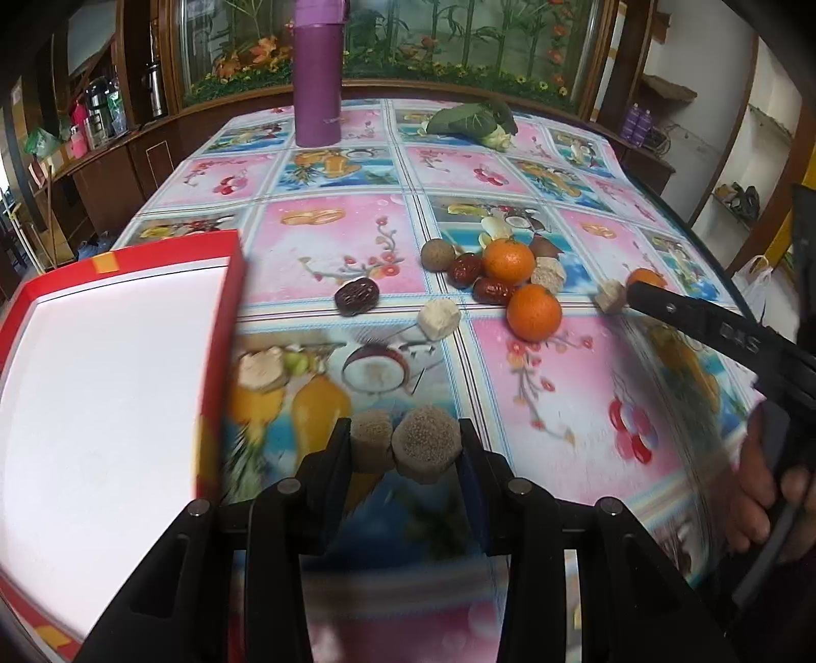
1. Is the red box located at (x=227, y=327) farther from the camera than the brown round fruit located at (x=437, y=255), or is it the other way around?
the brown round fruit
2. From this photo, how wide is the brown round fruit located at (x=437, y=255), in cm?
around 2.1 centimeters
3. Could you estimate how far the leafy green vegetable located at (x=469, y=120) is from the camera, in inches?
around 14.5 inches
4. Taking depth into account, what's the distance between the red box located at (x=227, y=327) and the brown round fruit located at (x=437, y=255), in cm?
around 13.4 centimeters
